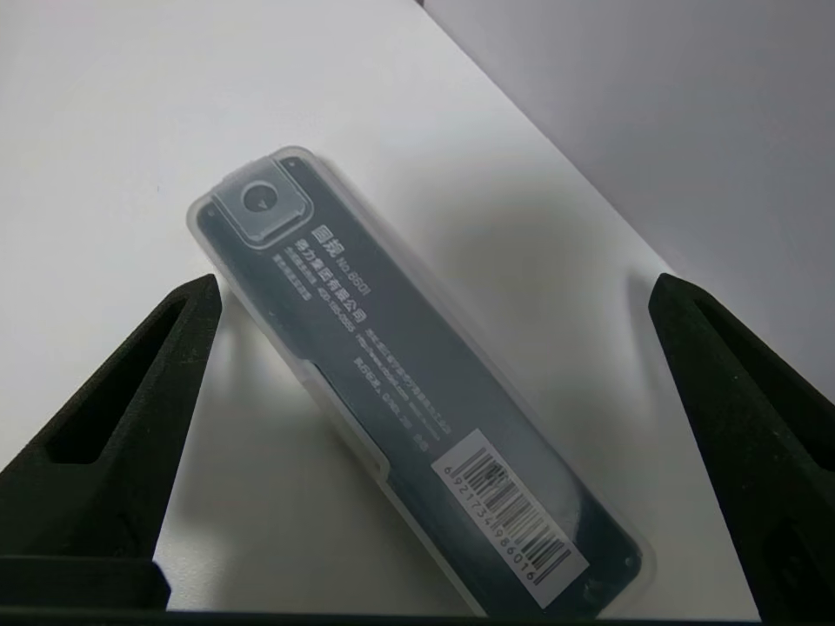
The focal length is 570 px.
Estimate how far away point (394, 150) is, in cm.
17.5
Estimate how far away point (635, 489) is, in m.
0.143
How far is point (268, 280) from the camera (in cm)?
12.6
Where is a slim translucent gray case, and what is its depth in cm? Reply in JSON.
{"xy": [532, 549], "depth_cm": 10.5}
